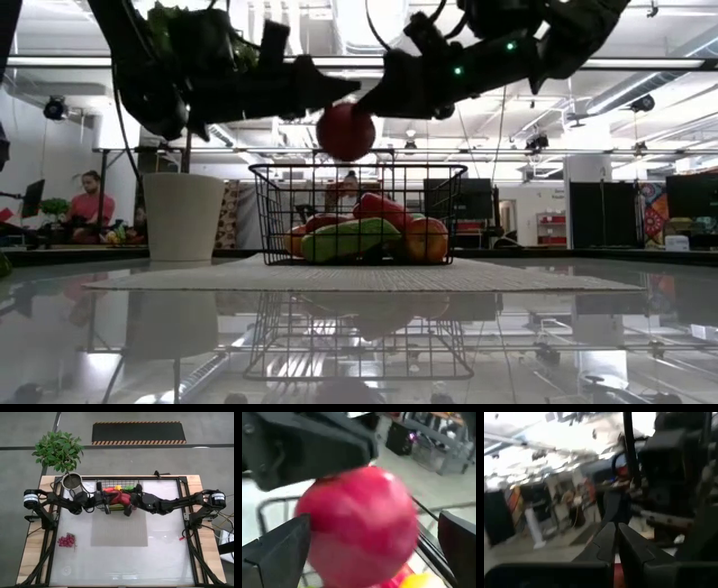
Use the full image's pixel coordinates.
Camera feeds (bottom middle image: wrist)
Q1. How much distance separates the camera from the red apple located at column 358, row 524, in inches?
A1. I'd say 4.0 in.

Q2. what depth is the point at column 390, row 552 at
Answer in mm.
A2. Approximately 107 mm.

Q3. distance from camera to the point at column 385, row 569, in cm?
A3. Estimated at 11.3 cm.

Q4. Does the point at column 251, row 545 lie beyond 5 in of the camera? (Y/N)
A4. N.

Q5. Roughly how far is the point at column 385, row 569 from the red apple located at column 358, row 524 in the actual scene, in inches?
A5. It's about 1.2 in.

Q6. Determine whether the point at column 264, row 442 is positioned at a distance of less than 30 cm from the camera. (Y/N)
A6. Y.

